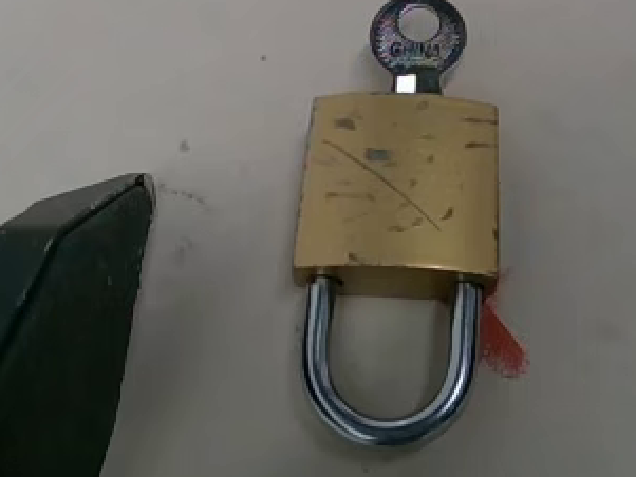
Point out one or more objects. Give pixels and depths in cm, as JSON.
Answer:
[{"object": "brass padlock", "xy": [402, 184], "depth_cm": 9.5}]

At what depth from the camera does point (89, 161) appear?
109mm

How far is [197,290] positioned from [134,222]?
0.015 meters

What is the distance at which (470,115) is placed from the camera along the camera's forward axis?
3.82 inches

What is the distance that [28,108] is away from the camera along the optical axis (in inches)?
4.40

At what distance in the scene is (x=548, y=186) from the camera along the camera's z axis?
10.3cm

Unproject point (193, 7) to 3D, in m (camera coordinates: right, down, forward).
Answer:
(-0.017, -0.033, 0.115)

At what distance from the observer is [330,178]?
96mm

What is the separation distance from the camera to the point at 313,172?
9.7 centimetres

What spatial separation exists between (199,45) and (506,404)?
6.2 cm

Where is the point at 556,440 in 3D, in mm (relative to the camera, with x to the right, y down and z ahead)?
(26, 22, 93)

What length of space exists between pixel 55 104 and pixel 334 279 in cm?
4.6

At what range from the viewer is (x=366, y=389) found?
9.6 cm

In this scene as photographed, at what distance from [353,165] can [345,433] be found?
0.030 metres

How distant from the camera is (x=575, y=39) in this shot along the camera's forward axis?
0.109 meters
